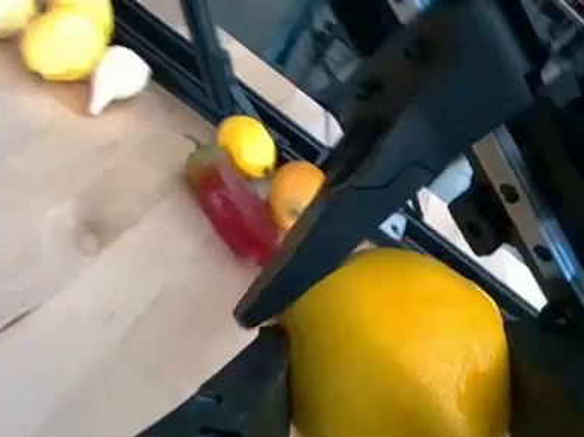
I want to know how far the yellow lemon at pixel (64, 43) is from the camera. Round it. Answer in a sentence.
The camera sees the yellow lemon at pixel (64, 43) at a depth of 39 centimetres.
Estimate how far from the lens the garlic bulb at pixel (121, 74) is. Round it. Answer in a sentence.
The garlic bulb at pixel (121, 74) is at a depth of 41 centimetres.
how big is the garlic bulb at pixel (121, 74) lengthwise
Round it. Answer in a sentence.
The longest visible dimension of the garlic bulb at pixel (121, 74) is 6 centimetres.
